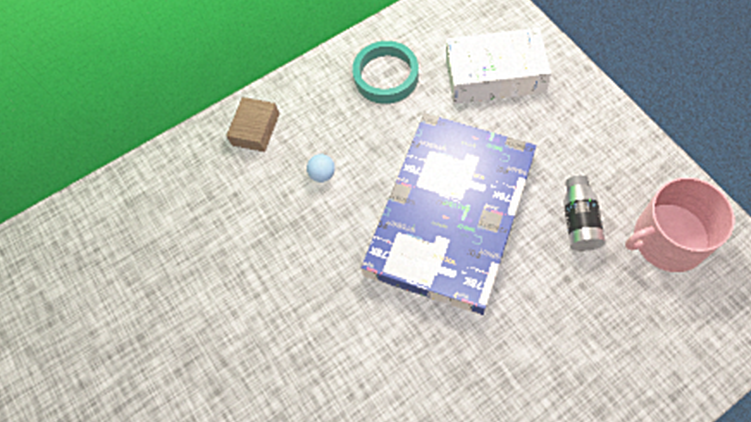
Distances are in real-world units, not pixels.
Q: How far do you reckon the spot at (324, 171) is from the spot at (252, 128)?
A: approx. 12.7 centimeters
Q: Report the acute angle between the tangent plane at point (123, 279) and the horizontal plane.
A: approx. 0°
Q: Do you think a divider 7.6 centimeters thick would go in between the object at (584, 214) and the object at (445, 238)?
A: no
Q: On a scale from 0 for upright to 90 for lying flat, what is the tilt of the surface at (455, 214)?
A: approx. 90°
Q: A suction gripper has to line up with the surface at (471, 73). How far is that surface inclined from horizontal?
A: approx. 2°
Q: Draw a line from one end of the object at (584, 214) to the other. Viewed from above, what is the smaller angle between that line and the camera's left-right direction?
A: approx. 89°
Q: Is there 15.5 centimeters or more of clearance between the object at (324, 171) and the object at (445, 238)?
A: no
